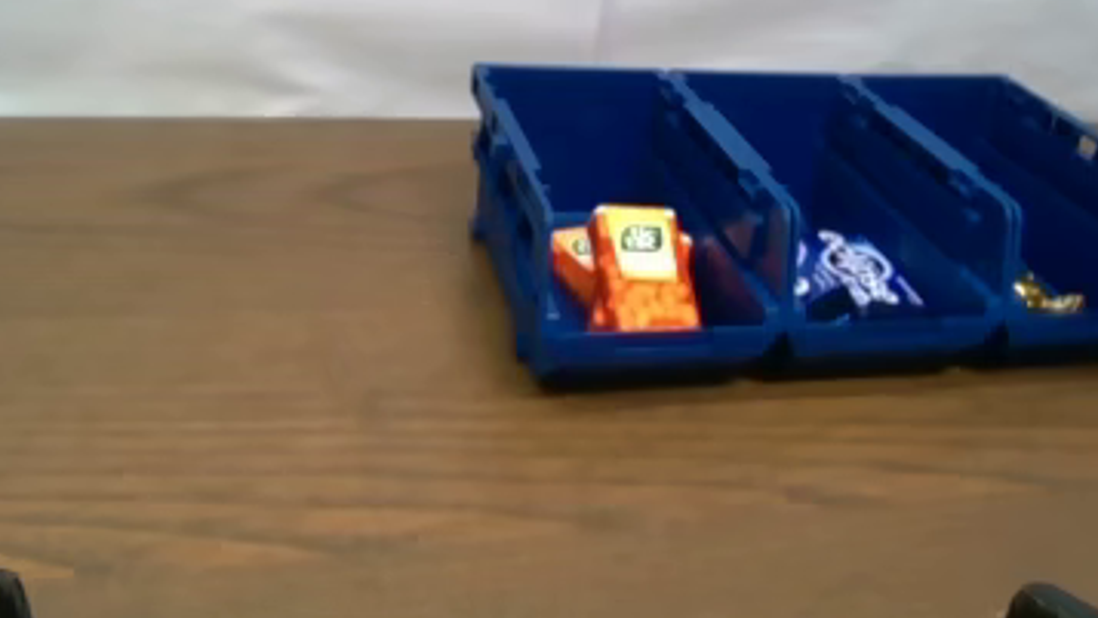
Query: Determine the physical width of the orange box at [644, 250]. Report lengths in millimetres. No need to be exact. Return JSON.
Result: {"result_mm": 40}
